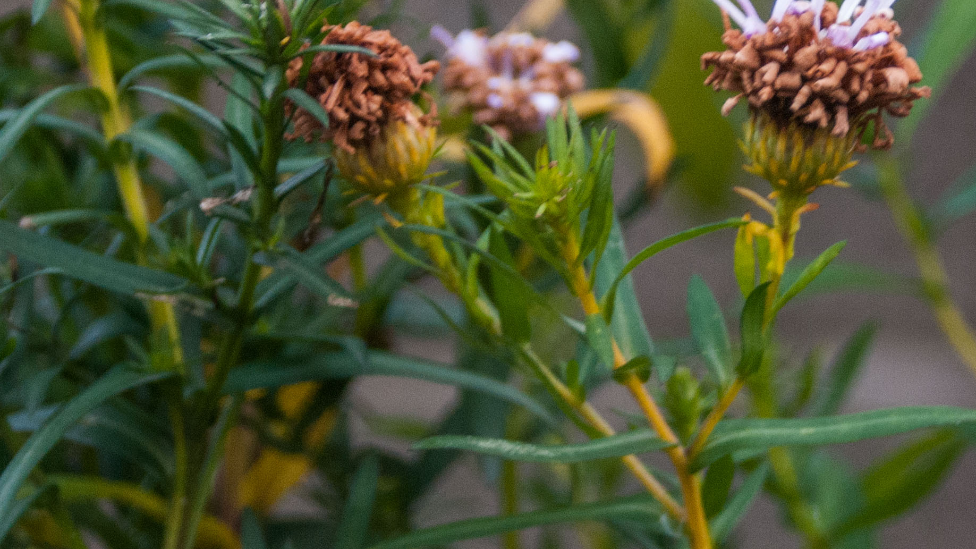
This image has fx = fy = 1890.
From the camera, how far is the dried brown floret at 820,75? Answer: Approximately 0.159 m.
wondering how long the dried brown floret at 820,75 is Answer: I'd guess 0.019 m.
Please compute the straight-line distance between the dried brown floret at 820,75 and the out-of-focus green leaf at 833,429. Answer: 0.030 m or so.
